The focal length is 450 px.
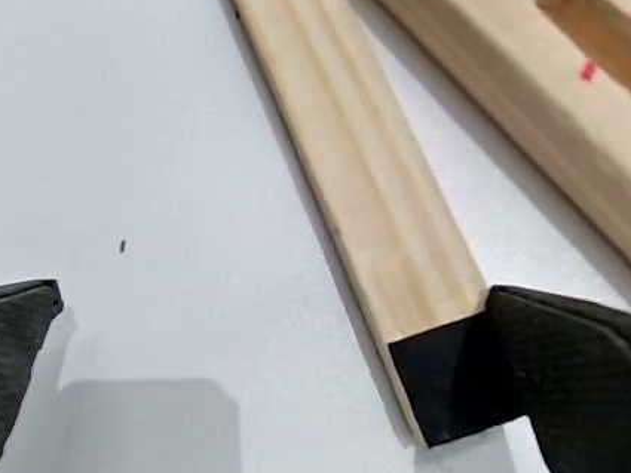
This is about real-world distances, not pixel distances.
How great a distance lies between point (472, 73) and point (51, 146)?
112mm

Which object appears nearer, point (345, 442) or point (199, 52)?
point (345, 442)

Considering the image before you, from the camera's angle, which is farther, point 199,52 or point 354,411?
point 199,52

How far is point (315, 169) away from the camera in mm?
109

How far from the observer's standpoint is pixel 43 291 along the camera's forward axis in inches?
3.31

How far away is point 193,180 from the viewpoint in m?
0.117

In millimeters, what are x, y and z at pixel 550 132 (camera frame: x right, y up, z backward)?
(54, 23, -113)

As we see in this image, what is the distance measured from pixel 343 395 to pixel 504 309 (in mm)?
39

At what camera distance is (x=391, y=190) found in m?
0.108

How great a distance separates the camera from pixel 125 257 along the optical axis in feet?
0.359

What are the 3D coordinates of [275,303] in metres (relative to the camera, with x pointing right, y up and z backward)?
(-0.010, -0.016, -0.107)

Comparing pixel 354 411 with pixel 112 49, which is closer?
pixel 354 411

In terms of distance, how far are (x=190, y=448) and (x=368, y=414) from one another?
4.1cm

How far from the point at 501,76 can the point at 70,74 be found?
0.113 meters

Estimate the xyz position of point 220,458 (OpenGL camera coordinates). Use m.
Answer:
(-0.021, -0.050, -0.095)

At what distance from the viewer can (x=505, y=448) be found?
0.317 ft

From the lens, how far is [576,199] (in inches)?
4.53

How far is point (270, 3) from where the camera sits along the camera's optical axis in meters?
0.123

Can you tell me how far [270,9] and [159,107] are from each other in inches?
1.51

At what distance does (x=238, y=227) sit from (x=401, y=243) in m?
0.040

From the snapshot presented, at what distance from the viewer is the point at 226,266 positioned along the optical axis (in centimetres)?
10.9
